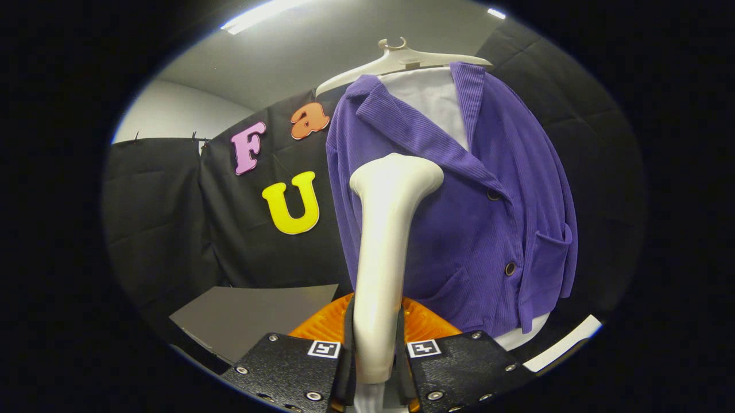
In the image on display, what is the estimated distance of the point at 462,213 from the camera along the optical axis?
0.725ft

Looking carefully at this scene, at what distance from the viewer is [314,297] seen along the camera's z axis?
342 millimetres

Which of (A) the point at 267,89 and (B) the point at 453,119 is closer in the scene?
(B) the point at 453,119

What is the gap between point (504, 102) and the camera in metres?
0.203

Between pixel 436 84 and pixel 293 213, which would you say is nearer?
pixel 436 84

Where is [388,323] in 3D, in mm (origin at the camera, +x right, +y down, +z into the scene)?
(10, 77, 97)

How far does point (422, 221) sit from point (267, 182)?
894mm

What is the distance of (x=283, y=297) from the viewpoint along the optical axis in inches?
14.08

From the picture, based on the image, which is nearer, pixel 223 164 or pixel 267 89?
pixel 223 164

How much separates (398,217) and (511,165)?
222 millimetres

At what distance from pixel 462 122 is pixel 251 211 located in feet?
3.293

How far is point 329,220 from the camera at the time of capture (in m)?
0.839

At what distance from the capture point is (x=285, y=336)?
64 mm

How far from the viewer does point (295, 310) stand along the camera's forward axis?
30.2 cm

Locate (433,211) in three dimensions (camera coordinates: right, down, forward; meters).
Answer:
(0.075, -0.003, 0.224)

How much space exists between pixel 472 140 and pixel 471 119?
0.136 ft

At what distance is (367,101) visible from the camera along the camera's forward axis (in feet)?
0.709

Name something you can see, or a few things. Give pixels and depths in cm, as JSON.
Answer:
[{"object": "white steamer", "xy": [385, 240], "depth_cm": 12.4}, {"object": "white shirt", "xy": [433, 103], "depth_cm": 22.9}, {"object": "purple jacket", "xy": [459, 229], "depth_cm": 22.3}]
